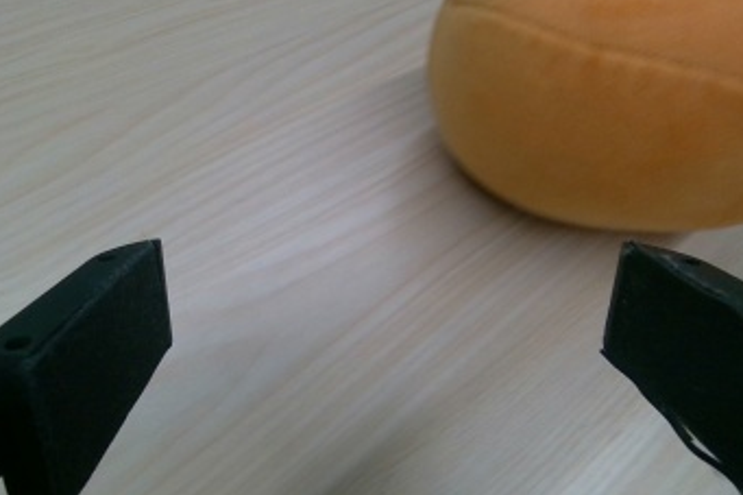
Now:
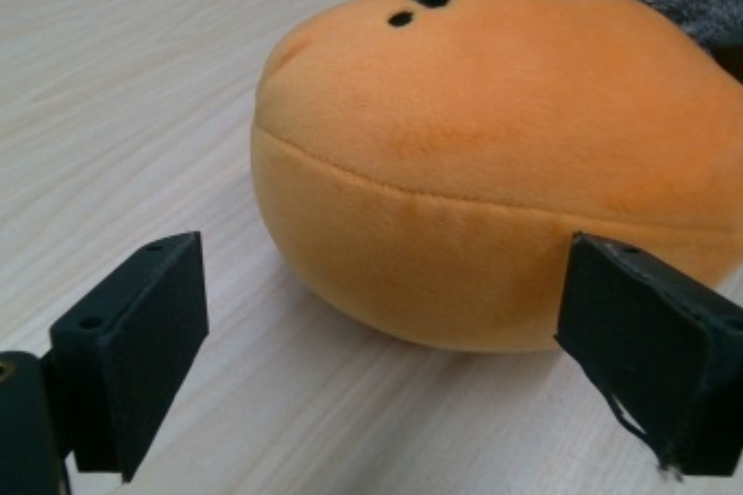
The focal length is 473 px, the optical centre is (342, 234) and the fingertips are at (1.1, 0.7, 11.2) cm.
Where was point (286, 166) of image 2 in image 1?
[486, 29]
